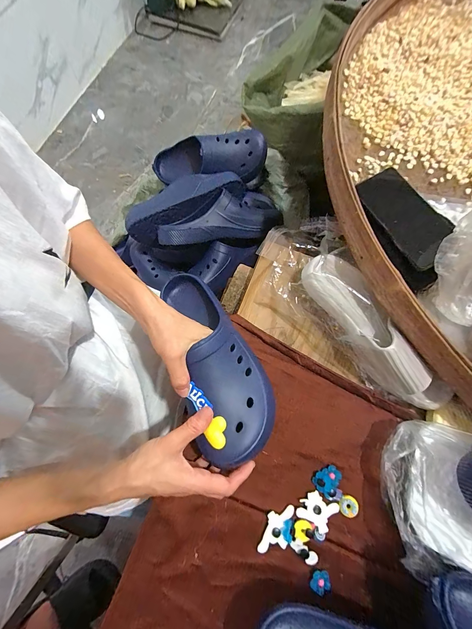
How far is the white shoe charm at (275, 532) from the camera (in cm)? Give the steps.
Edge pixels: (292, 505), (258, 553)
Actual size ~ 7.4 cm
Apparent size = sqrt((292 - 258)**2 + (553 - 505)**2) = 59 px
Focal length ~ 270 px
Distance from the camera = focal length * actual size / apparent size = 270 * 7.4 / 59 = 33.9 cm
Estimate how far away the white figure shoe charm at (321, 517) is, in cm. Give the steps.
Edge pixels: (296, 509), (328, 529)
Actual size ~ 4.9 cm
Apparent size = sqrt((328 - 296)**2 + (529 - 509)**2) = 38 px
Distance from the camera = focal length * actual size / apparent size = 270 * 4.9 / 38 = 34.8 cm
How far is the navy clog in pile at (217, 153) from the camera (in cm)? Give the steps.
Edge pixels: (155, 157), (266, 156)
Actual size ~ 27.8 cm
Apparent size = sqrt((266 - 155)**2 + (157 - 156)**2) = 111 px
Distance from the camera = focal length * actual size / apparent size = 270 * 27.8 / 111 = 67.6 cm
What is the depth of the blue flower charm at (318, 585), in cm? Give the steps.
Edge pixels: (321, 569), (321, 597)
Actual size ~ 3.4 cm
Apparent size = 597 - 569 = 28 px
Distance from the camera = focal length * actual size / apparent size = 270 * 3.4 / 28 = 32.8 cm
